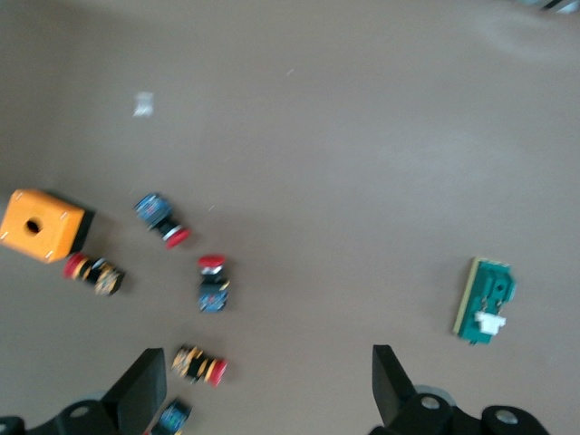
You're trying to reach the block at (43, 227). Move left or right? Easy: left.
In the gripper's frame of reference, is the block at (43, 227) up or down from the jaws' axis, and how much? Shift 0.028 m up.
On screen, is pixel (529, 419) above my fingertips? No.
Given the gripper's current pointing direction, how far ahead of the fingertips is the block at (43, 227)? 0.302 m more.
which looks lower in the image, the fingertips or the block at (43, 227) The fingertips are lower in the image.
